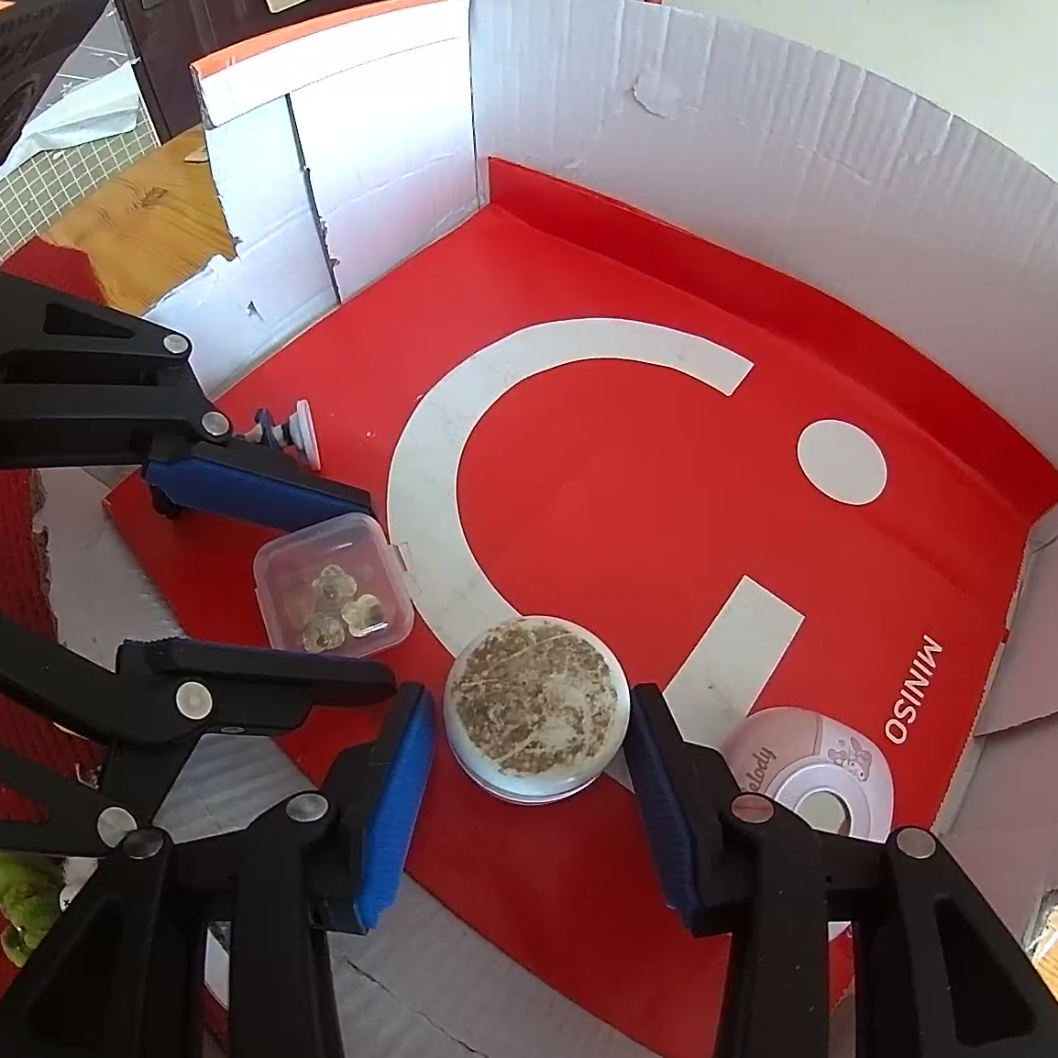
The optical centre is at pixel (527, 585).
[request] camera frame is x right, y forward, z up. where is the round white jar, in metres?
[reply] [0.002, 0.098, -0.027]
